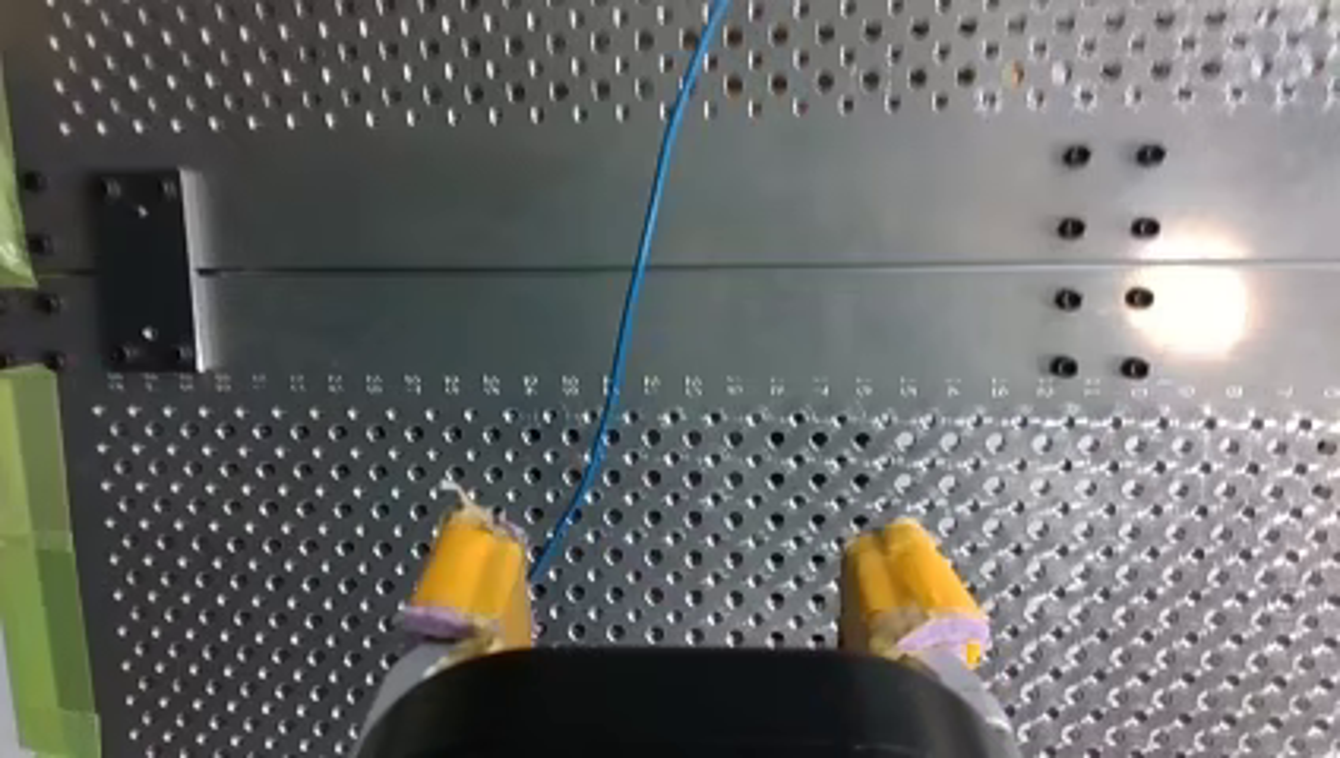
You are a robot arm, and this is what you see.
> What's the physical length of the dark plate?
Lengthwise, the dark plate comes in at around 9.7 centimetres.
> Camera-to-perforated desk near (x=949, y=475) range?
The z-distance from the camera to the perforated desk is 44.3 centimetres.
> How far from the camera would you say the dark plate is?
From where the picture was taken, the dark plate is about 47.4 centimetres away.
